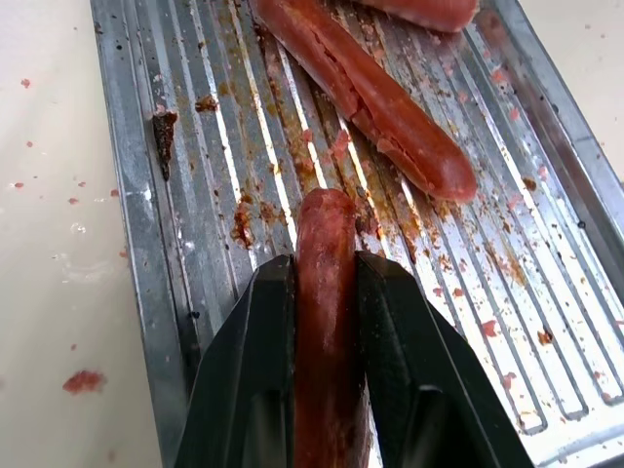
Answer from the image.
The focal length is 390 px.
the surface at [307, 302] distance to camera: 8.6 cm
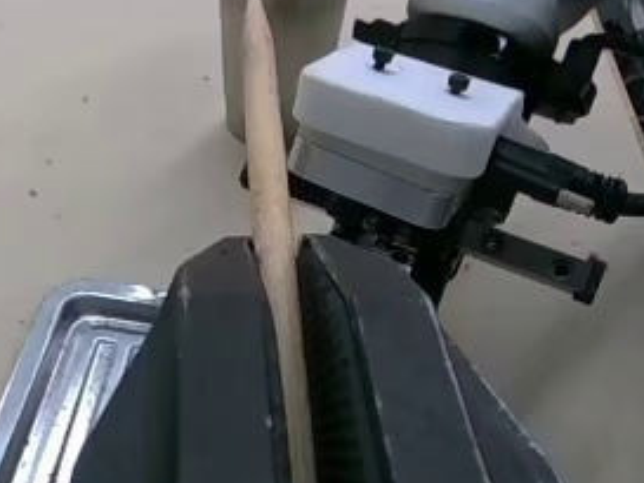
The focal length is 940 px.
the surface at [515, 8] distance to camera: 28.8 cm
